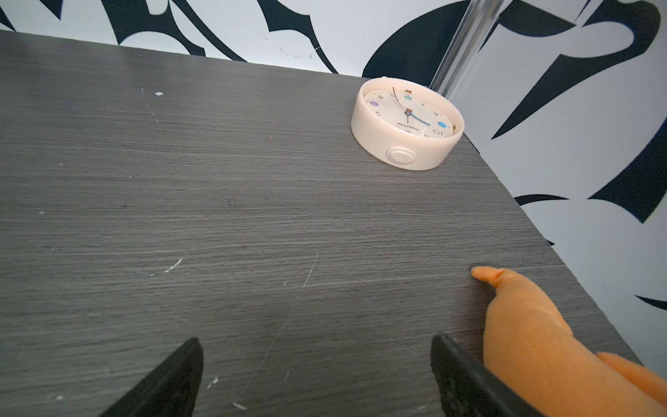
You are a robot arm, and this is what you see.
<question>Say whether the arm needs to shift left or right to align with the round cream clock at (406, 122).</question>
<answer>Right</answer>
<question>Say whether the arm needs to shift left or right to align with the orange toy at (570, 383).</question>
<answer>Right</answer>
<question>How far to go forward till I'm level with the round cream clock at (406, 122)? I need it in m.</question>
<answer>About 0.218 m</answer>
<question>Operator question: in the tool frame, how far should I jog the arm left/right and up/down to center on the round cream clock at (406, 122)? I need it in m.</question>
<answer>0.089 m to the right and 0.052 m up</answer>
